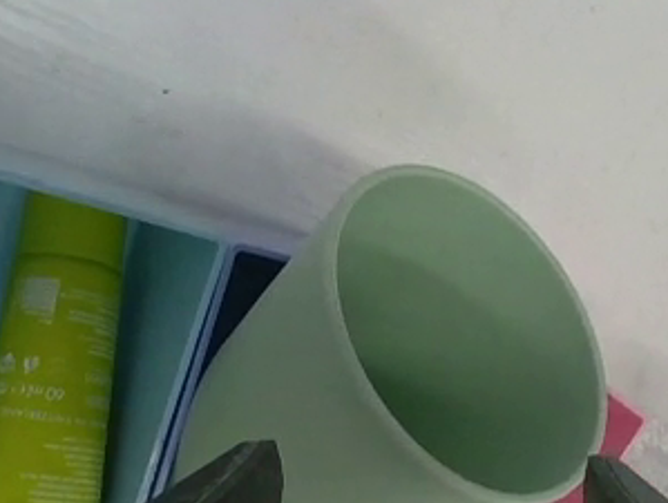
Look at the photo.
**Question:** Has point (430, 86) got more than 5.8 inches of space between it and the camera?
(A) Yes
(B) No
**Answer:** (A) Yes

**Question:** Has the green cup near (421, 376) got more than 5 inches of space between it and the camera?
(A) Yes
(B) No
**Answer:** (A) Yes

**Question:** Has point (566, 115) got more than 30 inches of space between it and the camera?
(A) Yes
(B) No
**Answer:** (B) No

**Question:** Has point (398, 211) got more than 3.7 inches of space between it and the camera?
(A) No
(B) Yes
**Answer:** (B) Yes

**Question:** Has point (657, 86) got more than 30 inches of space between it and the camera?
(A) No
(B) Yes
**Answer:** (A) No

